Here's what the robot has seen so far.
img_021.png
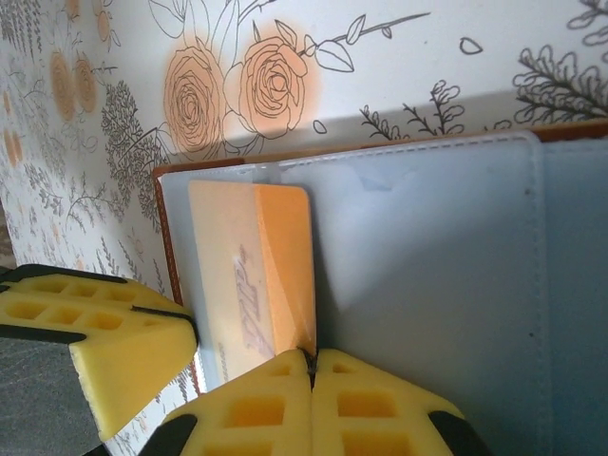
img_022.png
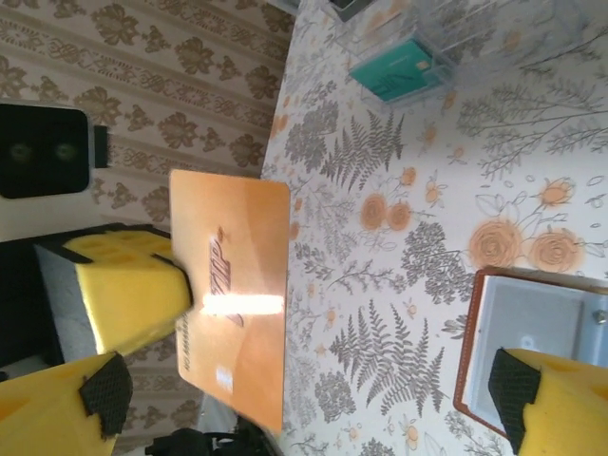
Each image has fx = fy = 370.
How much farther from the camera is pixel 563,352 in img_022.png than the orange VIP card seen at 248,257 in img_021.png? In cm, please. 10.7 cm.
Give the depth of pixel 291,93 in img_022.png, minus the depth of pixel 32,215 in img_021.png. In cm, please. 28.4 cm.
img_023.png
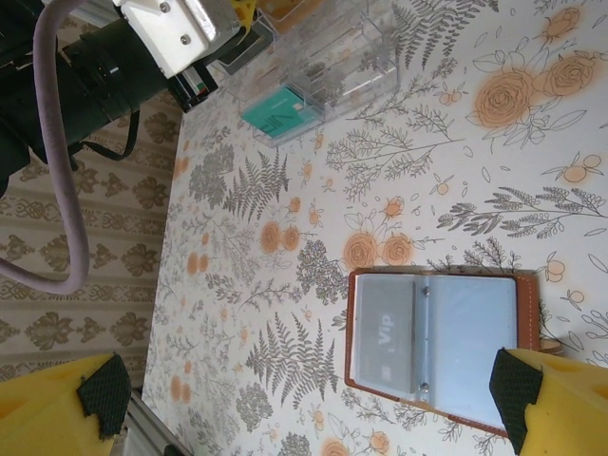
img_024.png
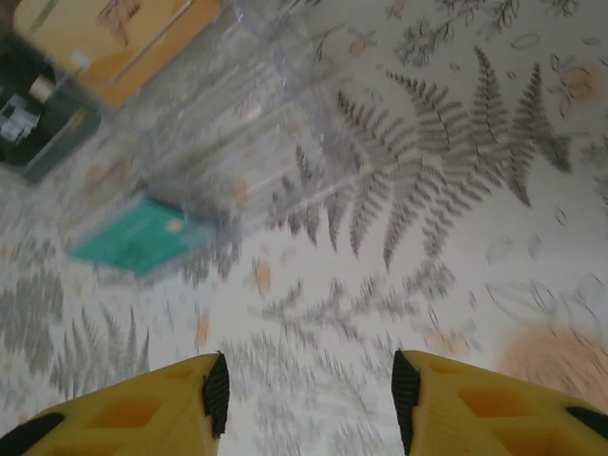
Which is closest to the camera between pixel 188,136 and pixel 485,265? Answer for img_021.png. Pixel 485,265.
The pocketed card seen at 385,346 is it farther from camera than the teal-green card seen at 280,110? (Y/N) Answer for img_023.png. N.
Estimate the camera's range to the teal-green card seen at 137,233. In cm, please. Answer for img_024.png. 22.9 cm.
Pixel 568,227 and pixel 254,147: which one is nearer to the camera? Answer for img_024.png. Pixel 568,227.
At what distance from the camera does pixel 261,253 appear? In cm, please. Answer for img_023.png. 47.3 cm.
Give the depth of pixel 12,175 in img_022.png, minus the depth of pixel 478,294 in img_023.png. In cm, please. -9.8 cm.
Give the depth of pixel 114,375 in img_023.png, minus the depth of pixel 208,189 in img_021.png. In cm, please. -2.6 cm.
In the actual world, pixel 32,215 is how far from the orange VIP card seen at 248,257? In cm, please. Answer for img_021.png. 36.8 cm.
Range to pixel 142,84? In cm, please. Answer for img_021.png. 15.0 cm.
